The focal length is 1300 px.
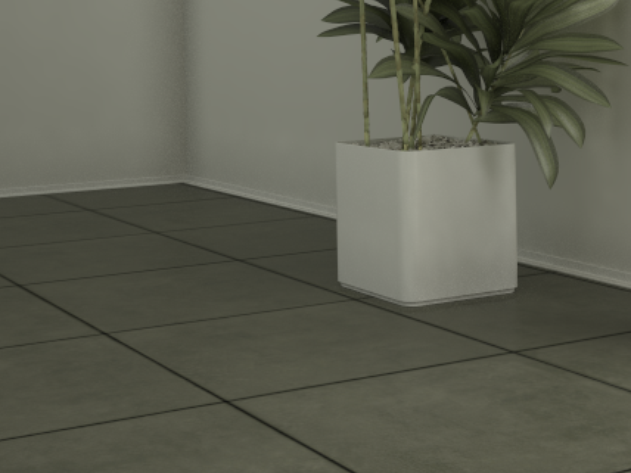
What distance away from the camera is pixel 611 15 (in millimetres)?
3140

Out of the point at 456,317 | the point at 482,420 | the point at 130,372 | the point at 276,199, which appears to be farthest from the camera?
the point at 276,199

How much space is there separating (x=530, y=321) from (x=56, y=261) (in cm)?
143

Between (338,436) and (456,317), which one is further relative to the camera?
(456,317)

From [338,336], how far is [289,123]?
6.51 ft

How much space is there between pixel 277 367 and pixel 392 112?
1.68 meters

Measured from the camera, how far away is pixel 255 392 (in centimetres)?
234

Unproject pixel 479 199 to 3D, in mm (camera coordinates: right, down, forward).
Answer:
(381, -86, 3043)

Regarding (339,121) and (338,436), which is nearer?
(338,436)

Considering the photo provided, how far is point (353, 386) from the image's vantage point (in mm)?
2364

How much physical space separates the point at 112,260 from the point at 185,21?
1926mm

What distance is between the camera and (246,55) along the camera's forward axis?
4860 millimetres

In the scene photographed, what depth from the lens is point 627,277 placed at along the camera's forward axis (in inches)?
126

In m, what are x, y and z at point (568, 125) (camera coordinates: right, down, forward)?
(0.59, -0.26, 3.03)

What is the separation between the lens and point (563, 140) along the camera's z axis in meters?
3.35

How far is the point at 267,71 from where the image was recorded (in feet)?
15.5

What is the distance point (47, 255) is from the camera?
3.74m

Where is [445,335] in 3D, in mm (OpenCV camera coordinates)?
(267, 199, 2730)

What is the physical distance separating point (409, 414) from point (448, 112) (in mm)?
1717

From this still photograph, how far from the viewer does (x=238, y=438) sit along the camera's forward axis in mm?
2089

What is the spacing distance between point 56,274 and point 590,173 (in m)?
1.40

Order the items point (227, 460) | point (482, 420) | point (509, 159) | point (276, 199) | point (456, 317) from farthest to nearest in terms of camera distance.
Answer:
point (276, 199) → point (509, 159) → point (456, 317) → point (482, 420) → point (227, 460)

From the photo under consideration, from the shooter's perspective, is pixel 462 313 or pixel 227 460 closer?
pixel 227 460
